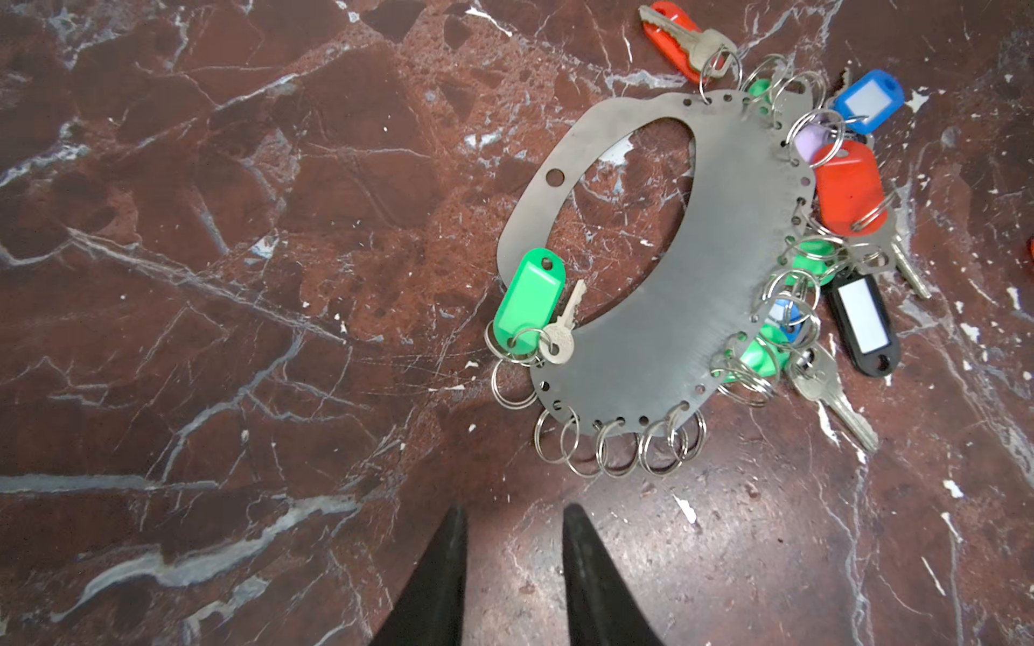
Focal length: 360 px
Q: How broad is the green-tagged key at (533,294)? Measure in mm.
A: 22 mm
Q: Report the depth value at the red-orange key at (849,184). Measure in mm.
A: 161 mm
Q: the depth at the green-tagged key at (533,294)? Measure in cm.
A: 15.9 cm
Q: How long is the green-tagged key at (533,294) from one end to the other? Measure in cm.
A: 4.8 cm
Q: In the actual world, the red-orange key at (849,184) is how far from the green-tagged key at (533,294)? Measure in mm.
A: 148 mm
